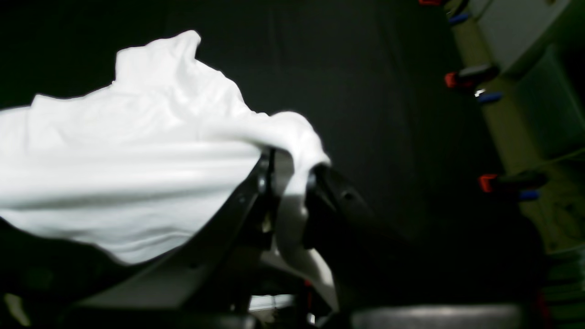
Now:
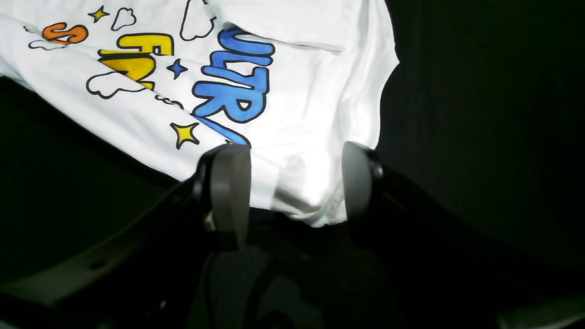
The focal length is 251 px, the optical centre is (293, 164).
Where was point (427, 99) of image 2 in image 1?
[268, 34]
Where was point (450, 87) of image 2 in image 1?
[280, 27]
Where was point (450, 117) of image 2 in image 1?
[281, 42]
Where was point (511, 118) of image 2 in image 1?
[313, 40]
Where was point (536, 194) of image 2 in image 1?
[328, 72]
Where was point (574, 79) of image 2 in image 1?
[344, 19]
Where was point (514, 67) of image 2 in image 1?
[313, 16]
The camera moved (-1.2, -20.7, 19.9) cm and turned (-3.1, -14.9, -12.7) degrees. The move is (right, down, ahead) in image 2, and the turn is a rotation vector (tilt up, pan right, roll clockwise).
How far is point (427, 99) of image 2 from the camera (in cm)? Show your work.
Match in image 1: (268, 34)
Lens distortion: small
Corrected for the turn = (268, 34) rotated by (3.1, 14.9, 12.7) degrees = (366, 18)
Disparity in y = 18 - 99 = -81 px
Pixels from centre = 18 - 164 = -146 px
Depth = (focal length * move down - pixels from centre * move ahead) / disparity = (251 * (-20.7) - (-146) * 19.9) / (-81) = (-5195.7 - (-2905.4)) / (-81) = -2290.3 / (-81) = 28.3 cm
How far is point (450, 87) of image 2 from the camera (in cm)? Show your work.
Match in image 1: (280, 27)
Lens distortion: small
Corrected for the turn = (280, 27) rotated by (3.1, 14.9, 12.7) degrees = (381, 11)
Disparity in y = 11 - 87 = -76 px
Pixels from centre = 11 - 164 = -153 px
Depth = (focal length * move down - pixels from centre * move ahead) / disparity = (251 * (-20.7) - (-153) * 19.9) / (-76) = (-5195.7 - (-3044.7)) / (-76) = -2151 / (-76) = 28.3 cm
